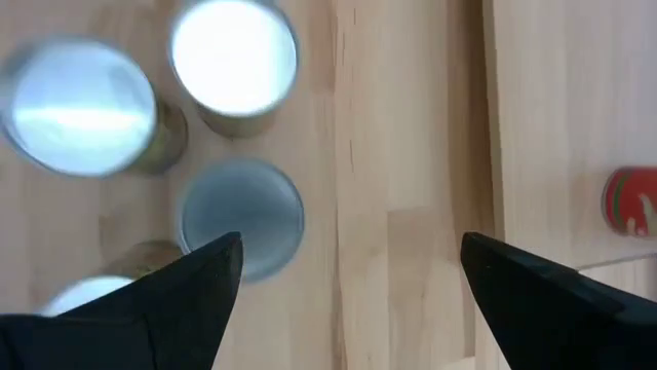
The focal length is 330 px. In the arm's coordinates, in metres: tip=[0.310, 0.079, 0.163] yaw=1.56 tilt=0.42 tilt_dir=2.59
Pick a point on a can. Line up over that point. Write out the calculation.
Can: pixel (89, 123)
Where the gripper would land: (291, 209)
Offset right in the image ~ -0.111 m
Offset up in the image ~ 0.049 m
Image right, in the arm's axes = (cos(yaw), sin(yaw)) = (cos(1.56), sin(1.56)) = (0.011, 1.000)
Image up, in the arm's axes = (-sin(yaw), cos(yaw)) = (-1.000, 0.011)
Move = offset right * image right + offset up * image up = -0.111 * (0.011, 1.000) + 0.049 * (-1.000, 0.011) = (-0.050, -0.110) m
Goal = tip + move = (0.310, 0.079) + (-0.050, -0.110) = (0.260, -0.031) m
Distance to move = sqrt((-0.050)**2 + (-0.110)**2) = 0.121 m
Lined up before the move (within 0.02 m)? 0.121 >= 0.02, so no
